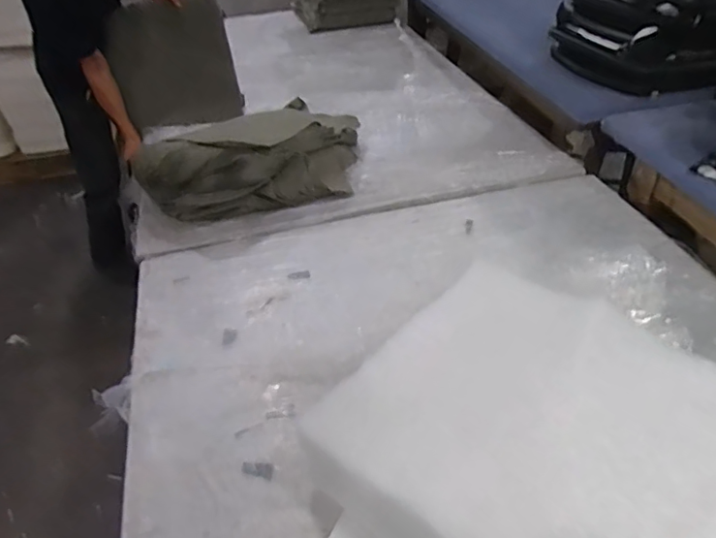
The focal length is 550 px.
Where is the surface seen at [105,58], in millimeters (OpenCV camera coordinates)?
(-781, -649, 1674)

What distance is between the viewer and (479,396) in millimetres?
791

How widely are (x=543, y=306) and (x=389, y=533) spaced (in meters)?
0.44

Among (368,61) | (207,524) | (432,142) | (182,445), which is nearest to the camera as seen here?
(207,524)

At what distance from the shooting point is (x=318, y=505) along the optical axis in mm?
789

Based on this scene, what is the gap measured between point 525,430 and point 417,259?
544 millimetres

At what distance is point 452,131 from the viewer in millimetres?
1726

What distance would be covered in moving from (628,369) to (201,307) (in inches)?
31.32

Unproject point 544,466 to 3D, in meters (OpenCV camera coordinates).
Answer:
(0.239, 0.253, 0.715)

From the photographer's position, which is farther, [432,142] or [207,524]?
[432,142]

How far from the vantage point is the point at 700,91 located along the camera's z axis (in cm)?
156.0

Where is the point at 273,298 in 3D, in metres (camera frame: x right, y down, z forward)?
(-0.181, 0.062, 1.173)

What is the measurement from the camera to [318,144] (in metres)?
1.46

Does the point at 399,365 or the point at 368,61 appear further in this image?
the point at 368,61

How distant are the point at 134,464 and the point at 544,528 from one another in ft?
2.06

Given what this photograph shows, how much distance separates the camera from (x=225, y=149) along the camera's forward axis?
52.36 inches

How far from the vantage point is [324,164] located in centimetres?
147.0

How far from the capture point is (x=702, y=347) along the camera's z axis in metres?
1.05

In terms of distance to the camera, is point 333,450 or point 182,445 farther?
point 182,445

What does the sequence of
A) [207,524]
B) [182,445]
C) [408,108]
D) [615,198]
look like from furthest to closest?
[408,108]
[615,198]
[182,445]
[207,524]

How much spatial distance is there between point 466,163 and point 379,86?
0.63m

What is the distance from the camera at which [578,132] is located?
155.3cm
